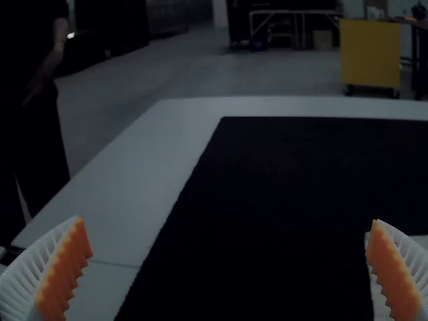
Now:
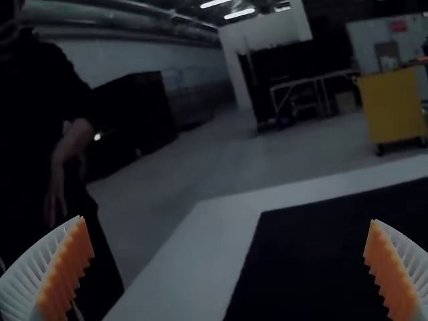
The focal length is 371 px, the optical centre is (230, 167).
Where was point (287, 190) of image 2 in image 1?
[251, 102]
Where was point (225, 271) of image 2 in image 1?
[176, 169]
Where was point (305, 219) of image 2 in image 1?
[266, 131]
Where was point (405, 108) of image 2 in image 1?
[383, 58]
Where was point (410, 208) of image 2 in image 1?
[377, 143]
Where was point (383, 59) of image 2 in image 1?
[370, 8]
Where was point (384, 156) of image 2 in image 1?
[352, 97]
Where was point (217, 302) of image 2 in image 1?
[162, 199]
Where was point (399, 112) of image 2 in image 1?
[376, 60]
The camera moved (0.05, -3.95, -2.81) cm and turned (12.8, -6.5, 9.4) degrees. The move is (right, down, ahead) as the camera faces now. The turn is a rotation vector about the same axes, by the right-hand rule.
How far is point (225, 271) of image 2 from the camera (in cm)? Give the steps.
Same point in image 1: (176, 169)
Lens distortion: too large to triangulate
Estimated depth ≈ 71.9 cm
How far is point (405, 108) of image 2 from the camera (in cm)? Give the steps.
Same point in image 1: (383, 58)
Lens distortion: too large to triangulate
Estimated depth ≈ 376.6 cm
